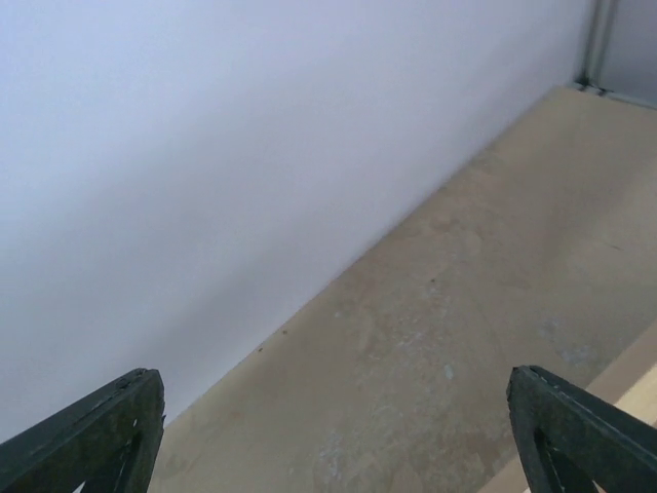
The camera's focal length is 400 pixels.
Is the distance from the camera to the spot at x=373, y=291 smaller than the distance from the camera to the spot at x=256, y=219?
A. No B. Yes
A.
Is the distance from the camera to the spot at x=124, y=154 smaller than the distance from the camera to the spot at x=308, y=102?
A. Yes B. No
A.
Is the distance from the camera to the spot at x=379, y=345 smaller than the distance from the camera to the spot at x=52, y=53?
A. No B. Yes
A.
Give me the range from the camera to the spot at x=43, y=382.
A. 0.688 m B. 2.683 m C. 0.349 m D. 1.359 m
C.
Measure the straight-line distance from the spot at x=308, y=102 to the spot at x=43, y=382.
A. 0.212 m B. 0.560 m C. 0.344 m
C.
